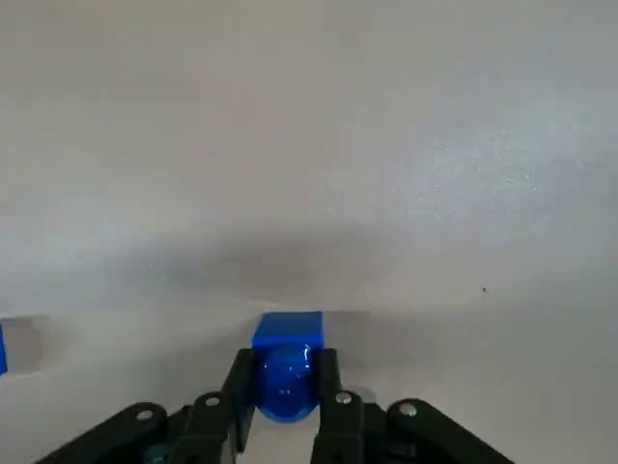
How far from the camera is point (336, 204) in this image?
0.626ft

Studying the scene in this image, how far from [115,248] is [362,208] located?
13.4 cm

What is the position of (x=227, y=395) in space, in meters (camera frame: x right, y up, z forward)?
(-0.025, -0.049, 0.112)

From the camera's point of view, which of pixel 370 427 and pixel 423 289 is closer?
pixel 370 427

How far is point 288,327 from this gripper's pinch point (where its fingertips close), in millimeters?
20

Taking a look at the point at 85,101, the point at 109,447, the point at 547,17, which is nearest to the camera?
the point at 109,447

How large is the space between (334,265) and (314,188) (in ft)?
0.13

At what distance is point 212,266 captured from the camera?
0.646 feet

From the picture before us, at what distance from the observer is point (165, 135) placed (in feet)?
0.65

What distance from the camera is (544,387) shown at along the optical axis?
0.18 m

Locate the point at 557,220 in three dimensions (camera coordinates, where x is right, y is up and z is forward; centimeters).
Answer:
(12.1, 0.6, 18.2)

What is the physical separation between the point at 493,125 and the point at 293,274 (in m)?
0.12

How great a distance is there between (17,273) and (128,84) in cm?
12.2

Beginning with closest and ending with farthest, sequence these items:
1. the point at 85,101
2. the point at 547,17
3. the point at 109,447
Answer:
the point at 109,447 < the point at 547,17 < the point at 85,101

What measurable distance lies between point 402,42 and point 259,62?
7.3cm

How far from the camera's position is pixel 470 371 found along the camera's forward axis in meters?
0.19

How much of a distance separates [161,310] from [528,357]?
0.623 feet

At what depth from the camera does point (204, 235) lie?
0.646 ft

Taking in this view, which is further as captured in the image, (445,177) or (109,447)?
(445,177)

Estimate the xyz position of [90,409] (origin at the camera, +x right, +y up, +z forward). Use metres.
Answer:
(-0.122, -0.097, 0.205)

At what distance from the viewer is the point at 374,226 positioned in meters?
0.19

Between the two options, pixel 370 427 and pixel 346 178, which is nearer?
pixel 370 427

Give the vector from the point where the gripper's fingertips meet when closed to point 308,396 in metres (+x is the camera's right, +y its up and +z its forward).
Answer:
(0.008, -0.009, -0.010)

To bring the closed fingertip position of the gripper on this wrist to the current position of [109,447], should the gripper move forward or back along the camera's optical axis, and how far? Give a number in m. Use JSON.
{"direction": "back", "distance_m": 0.066}

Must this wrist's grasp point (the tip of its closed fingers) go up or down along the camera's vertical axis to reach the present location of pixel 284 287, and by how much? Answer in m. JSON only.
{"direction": "up", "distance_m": 0.027}

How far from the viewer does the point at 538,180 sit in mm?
182

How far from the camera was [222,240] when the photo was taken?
0.643ft
